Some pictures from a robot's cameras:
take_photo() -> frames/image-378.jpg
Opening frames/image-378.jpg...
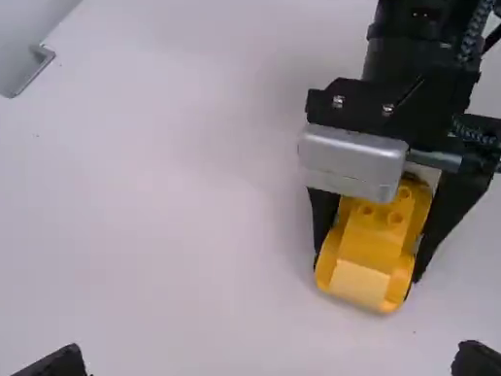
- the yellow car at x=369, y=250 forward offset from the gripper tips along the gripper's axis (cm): 12.1
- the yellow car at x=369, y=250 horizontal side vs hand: right
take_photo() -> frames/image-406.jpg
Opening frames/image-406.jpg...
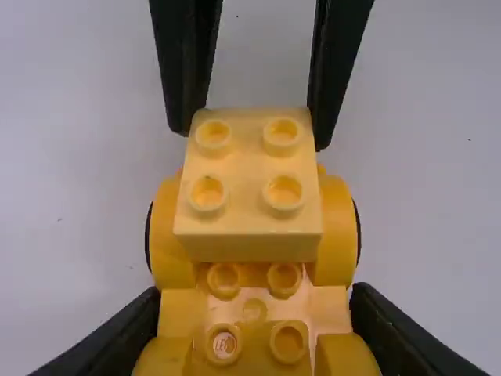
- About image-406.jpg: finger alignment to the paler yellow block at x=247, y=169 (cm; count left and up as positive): [0.3, 4.2]
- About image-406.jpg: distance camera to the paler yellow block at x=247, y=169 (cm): 8.0
